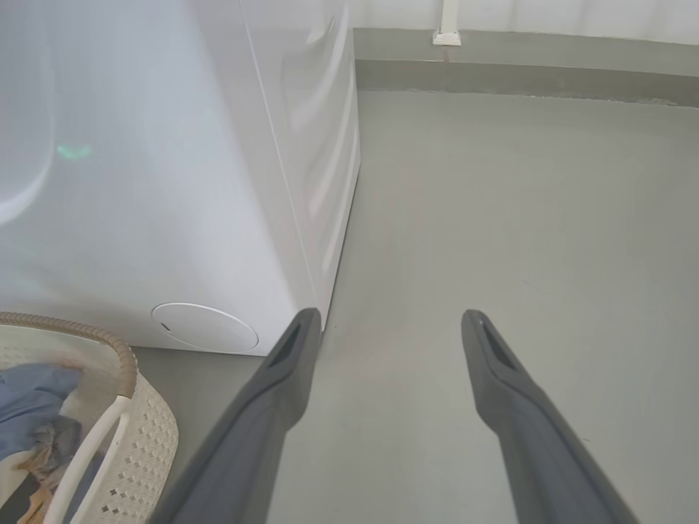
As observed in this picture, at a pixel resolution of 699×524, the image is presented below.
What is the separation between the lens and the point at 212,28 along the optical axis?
0.18m

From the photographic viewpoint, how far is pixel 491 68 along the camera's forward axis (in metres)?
0.89

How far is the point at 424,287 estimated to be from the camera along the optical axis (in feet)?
1.71

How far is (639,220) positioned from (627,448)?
420mm

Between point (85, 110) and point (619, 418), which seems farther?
point (619, 418)

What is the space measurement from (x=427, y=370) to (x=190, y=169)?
13.16 inches

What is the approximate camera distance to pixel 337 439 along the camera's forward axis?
0.38 meters

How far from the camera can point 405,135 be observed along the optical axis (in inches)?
32.06

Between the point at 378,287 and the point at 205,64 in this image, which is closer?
the point at 205,64

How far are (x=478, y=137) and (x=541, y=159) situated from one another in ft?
0.48

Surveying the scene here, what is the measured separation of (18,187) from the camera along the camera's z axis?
0.959 ft

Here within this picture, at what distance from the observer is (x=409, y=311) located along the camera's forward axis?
0.49m

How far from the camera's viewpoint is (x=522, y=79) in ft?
2.95

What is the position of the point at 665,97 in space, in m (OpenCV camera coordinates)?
(0.799, -0.420, 0.853)

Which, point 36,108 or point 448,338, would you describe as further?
point 448,338

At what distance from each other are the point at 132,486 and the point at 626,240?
2.388ft

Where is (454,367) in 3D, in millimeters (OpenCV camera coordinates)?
(130, 132, 429)

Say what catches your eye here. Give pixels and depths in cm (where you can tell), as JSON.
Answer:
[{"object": "raised grey kerb", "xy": [570, 76], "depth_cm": 87.2}, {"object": "white wall", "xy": [570, 14]}, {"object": "white upright post", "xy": [448, 20], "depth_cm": 94.1}]
